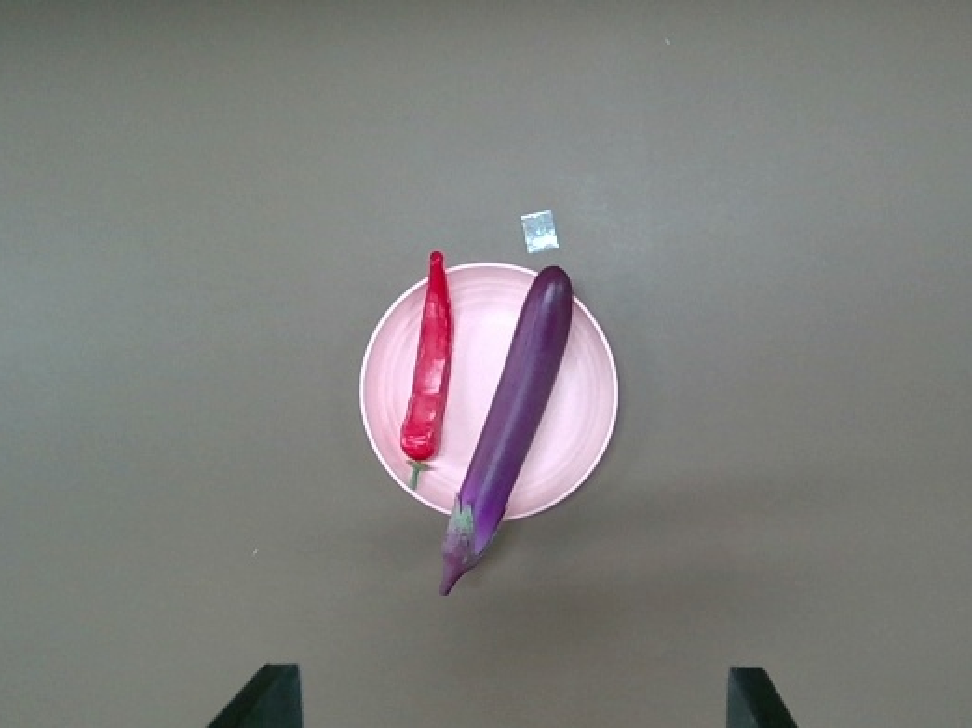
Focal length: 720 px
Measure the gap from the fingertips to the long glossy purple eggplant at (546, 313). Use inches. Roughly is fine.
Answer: Roughly 15 inches.
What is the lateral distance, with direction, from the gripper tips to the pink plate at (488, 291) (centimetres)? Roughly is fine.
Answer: Roughly 5 centimetres to the left.
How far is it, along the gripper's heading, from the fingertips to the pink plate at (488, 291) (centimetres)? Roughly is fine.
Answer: Looks like 41 centimetres.
